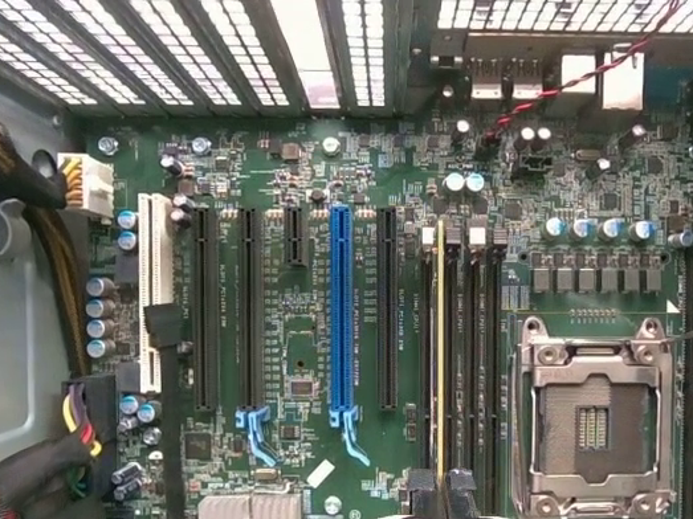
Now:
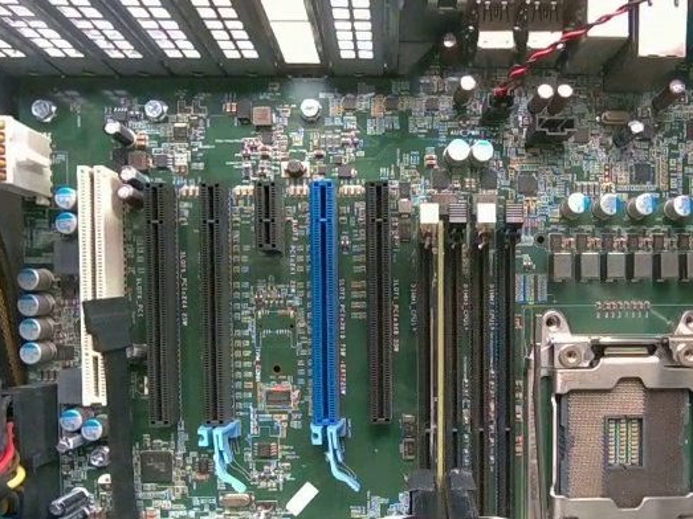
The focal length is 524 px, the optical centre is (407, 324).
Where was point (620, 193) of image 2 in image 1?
[591, 219]
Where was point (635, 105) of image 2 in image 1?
[604, 143]
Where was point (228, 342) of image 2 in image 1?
[260, 340]
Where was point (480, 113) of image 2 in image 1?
[473, 150]
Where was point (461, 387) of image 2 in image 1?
[455, 380]
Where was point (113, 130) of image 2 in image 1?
[167, 164]
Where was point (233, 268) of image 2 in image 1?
[265, 278]
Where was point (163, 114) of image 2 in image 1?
[207, 149]
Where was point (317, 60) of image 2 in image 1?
[337, 105]
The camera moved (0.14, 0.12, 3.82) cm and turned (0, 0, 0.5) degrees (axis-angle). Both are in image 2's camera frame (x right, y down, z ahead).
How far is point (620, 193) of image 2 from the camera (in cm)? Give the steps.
Same point in image 1: (591, 219)
Lens distortion: small
Corrected for the turn = (591, 219) rotated by (0, 0, -0.5) degrees = (590, 217)
Parallax in x = 590 - 620 = -30 px
Pixels from centre = 590 - 407 = 183 px
Depth = (focal length · move right - pixels from centre · move ahead) / parallax = (524 · 0.14 - 183 · 3.82) / (-30) = (73.36 - 699.06) / (-30) = -625.7 / (-30) = 20.9 cm
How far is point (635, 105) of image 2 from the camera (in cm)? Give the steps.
Same point in image 1: (604, 143)
Lens distortion: small
Corrected for the turn = (604, 143) rotated by (0, 0, -0.5) degrees = (602, 141)
Parallax in y = 141 - 105 = 36 px
Pixels from centre = 141 - 324 = -183 px
Depth = (focal length · move down - pixels from centre · move ahead) / parallax = (524 · 0.12 - (-183) · 3.82) / 36 = (62.88 - (-699.06)) / 36 = 761.94 / 36 = 21.2 cm
